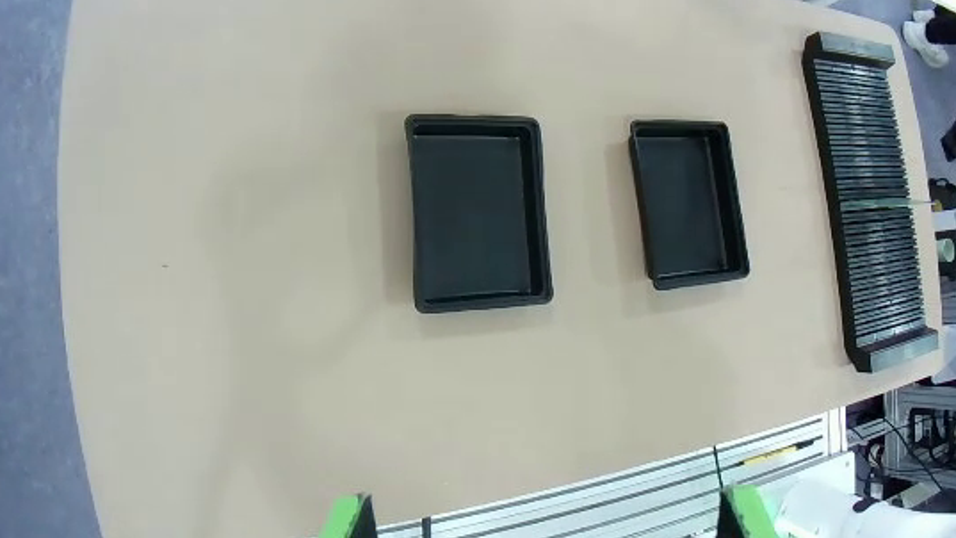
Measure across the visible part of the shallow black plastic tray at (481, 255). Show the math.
Real size ≈ 13.0 cm
Edge pixels: (413, 215), (543, 209)
Size in pixels = sqrt((543 - 413)^2 + (215 - 209)^2) = 130 px
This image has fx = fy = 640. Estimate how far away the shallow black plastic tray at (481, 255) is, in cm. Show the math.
Distance = focal length * real size / size in pixels = 640 * 13.0 / 130 = 64.0 cm
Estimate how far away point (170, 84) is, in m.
0.521
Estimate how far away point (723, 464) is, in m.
0.920
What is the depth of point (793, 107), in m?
0.813
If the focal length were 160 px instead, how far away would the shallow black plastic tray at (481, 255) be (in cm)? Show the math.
Distance = focal length * real size / size in pixels = 160 * 13.0 / 130 = 16.0 cm
